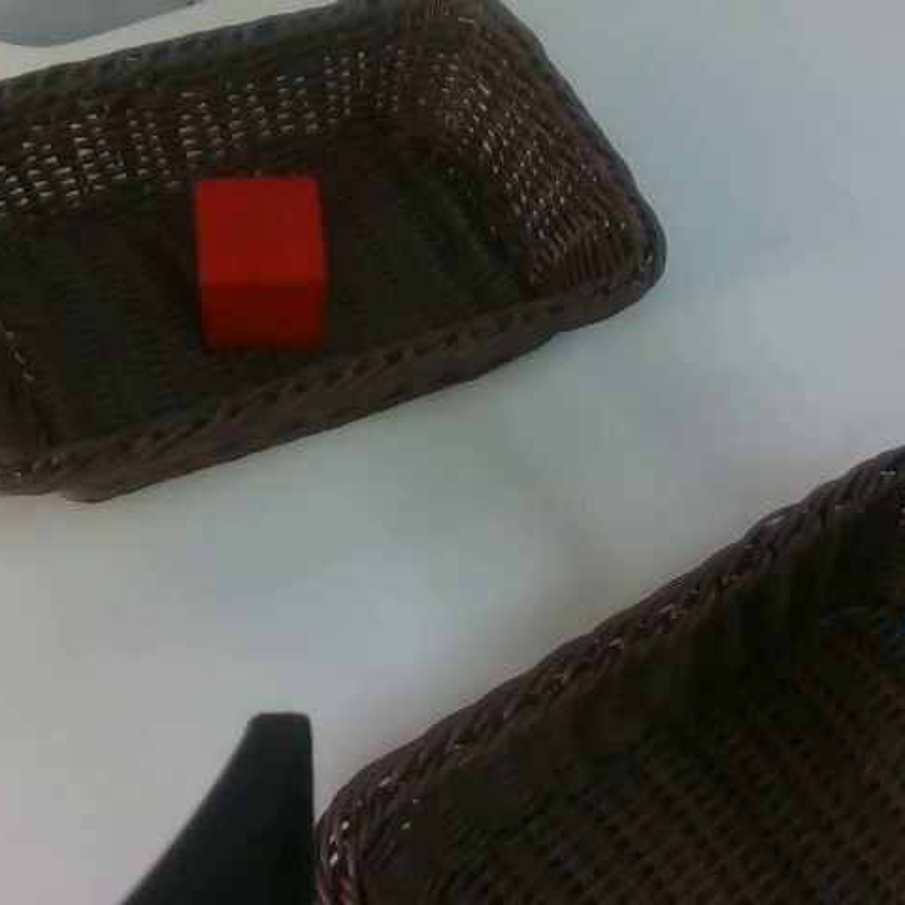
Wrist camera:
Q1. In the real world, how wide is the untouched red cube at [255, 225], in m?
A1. 0.047 m.

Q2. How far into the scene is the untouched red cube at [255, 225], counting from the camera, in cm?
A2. 45.5 cm.

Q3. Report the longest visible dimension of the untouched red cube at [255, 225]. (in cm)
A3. 6.7 cm.

